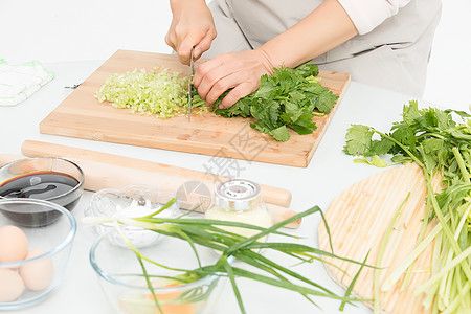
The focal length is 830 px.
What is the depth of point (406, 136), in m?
1.111
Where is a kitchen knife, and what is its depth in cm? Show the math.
Position in the image: (189, 84)
Edges: (188, 122), (192, 47)
Apparent size = √((192 − 188)² + (122 − 47)²) = 75 px
Real size ≈ 11.6 cm
Distance = focal length × real size / apparent size = 830 × 11.6 / 75 = 128.4 cm
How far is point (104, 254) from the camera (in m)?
0.888
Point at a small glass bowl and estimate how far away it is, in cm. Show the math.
Position in the image: (131, 209)
Edges: (85, 212), (179, 209)
Apparent size = √((179 − 85)² + (212 − 209)²) = 94 px
Real size ≈ 11.5 cm
Distance = focal length × real size / apparent size = 830 × 11.5 / 94 = 101.5 cm
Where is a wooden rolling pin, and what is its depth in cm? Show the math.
Position in the image: (144, 165)
Edges: (23, 142), (289, 197)
Apparent size = √((289 − 23)² + (197 − 142)²) = 272 px
Real size ≈ 34.9 cm
Distance = focal length × real size / apparent size = 830 × 34.9 / 272 = 106.5 cm
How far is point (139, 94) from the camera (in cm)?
125.0
